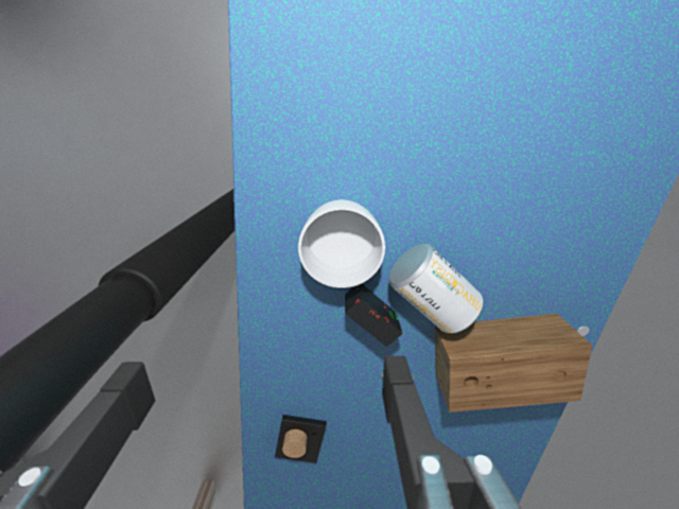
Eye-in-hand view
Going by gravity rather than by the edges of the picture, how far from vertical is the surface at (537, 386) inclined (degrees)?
approximately 90 deg

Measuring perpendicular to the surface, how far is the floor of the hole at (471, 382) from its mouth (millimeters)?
approximately 14 millimetres

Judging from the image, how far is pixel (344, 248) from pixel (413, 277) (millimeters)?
approximately 107 millimetres

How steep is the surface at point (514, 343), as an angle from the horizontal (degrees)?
approximately 90 deg

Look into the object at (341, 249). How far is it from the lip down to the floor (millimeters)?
approximately 50 millimetres

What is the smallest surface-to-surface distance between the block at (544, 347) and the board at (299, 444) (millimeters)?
approximately 214 millimetres

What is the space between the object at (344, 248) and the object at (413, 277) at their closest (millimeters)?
approximately 30 millimetres

